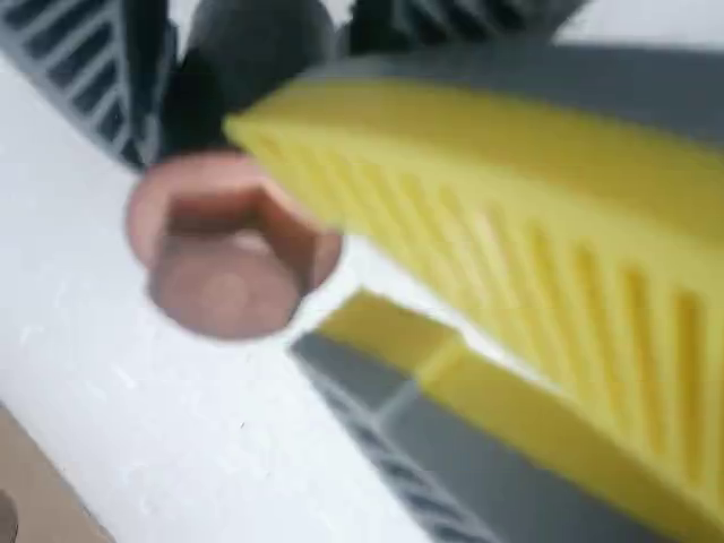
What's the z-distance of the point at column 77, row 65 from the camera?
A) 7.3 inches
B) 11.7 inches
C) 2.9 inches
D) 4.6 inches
C
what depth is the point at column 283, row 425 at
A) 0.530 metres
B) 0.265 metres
B
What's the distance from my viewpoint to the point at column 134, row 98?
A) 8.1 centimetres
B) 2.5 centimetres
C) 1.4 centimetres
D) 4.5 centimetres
A
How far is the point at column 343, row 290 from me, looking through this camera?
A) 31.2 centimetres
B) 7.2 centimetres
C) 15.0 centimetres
A
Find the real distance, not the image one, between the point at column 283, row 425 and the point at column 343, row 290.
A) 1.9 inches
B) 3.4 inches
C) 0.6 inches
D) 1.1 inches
B
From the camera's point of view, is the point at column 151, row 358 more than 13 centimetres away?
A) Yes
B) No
A
